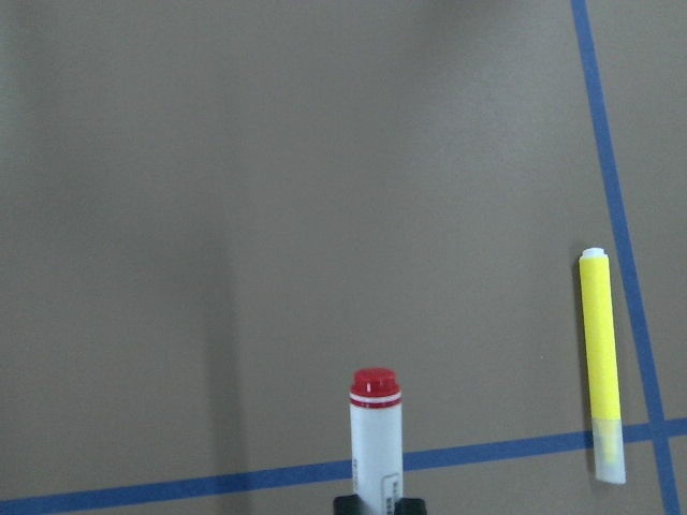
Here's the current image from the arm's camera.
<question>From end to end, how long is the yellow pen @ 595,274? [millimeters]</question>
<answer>It comes to about 139 mm.</answer>
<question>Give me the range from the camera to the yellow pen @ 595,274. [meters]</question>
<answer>It's about 0.299 m away.</answer>
